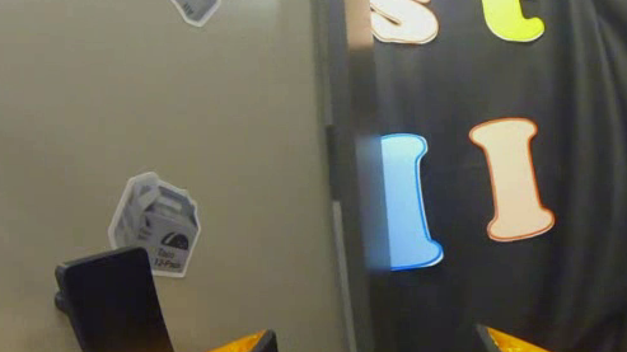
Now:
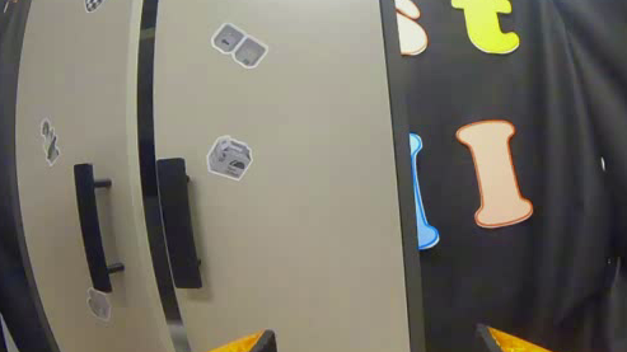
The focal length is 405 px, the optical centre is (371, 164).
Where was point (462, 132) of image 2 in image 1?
[475, 132]
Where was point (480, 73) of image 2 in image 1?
[498, 64]
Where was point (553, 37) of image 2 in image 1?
[583, 24]
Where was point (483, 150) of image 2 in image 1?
[500, 152]
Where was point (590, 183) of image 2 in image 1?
[621, 191]
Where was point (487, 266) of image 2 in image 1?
[499, 284]
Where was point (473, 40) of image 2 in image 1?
[491, 26]
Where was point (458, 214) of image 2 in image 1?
[467, 225]
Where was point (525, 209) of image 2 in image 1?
[546, 219]
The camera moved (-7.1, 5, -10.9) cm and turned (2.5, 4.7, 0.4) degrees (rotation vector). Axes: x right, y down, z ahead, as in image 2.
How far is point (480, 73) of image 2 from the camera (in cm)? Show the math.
In image 1: (498, 64)
Lens distortion: too large to triangulate
Estimated depth ≈ 110.9 cm
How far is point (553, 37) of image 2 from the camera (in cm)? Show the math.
In image 1: (583, 24)
Lens distortion: too large to triangulate
Estimated depth ≈ 117.8 cm
